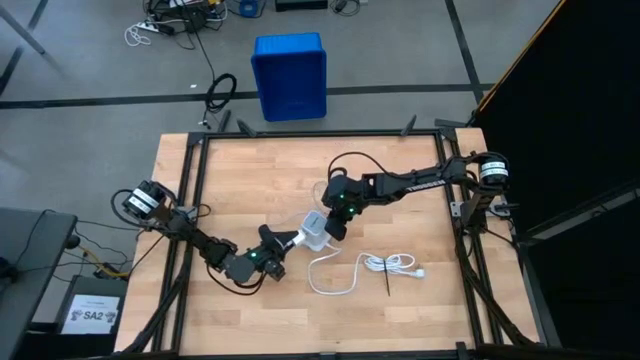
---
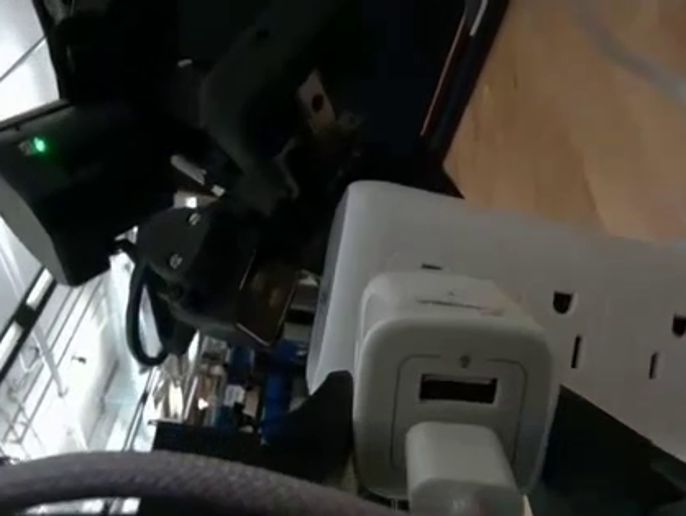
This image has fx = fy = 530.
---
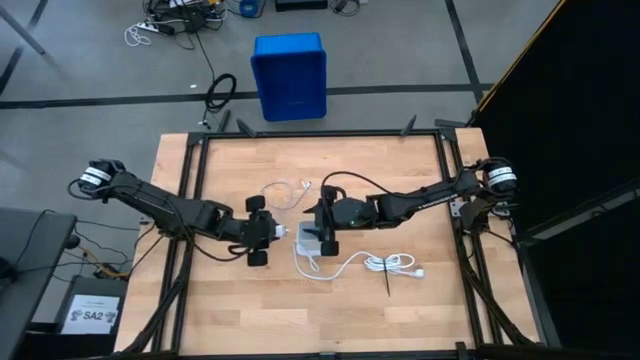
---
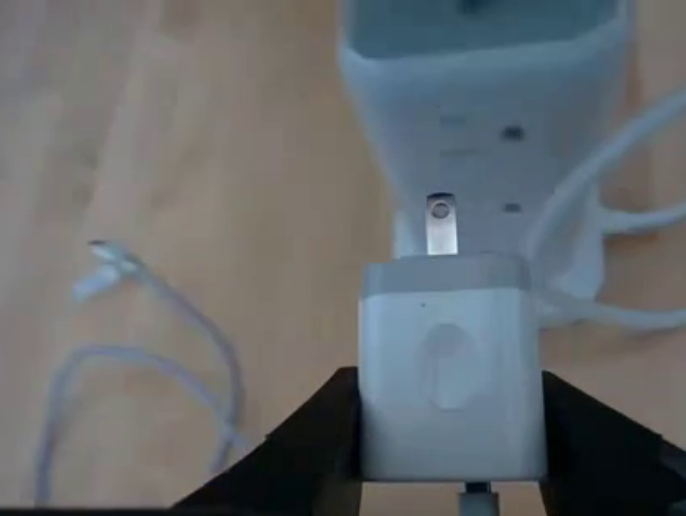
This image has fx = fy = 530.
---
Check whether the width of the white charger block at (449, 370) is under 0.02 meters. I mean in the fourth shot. nope
